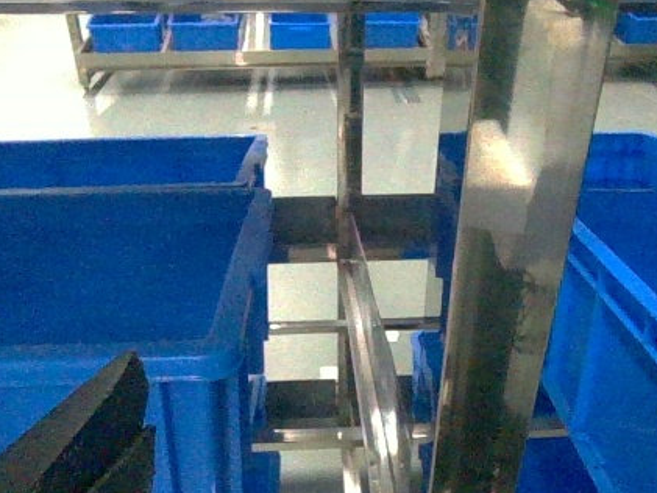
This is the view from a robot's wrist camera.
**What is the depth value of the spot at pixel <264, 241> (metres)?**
0.504

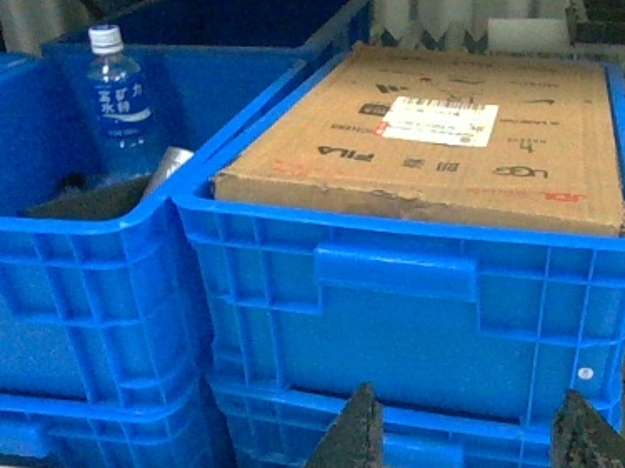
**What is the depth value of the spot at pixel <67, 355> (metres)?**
0.492

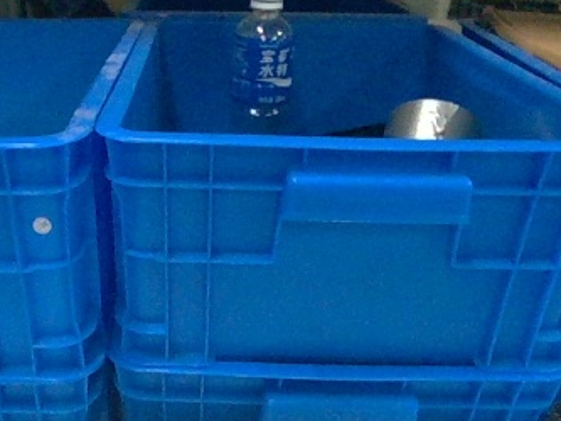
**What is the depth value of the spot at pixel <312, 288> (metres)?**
0.416

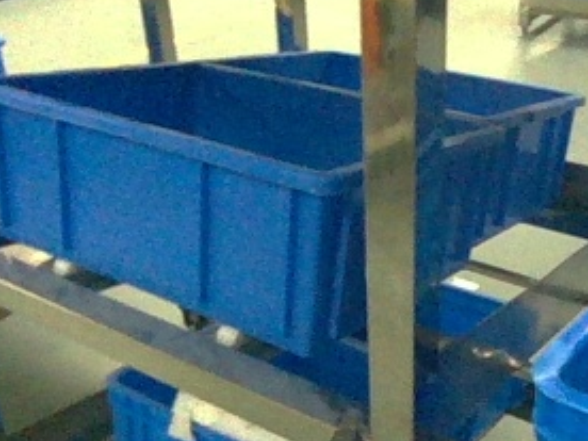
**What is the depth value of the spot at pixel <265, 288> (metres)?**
0.752

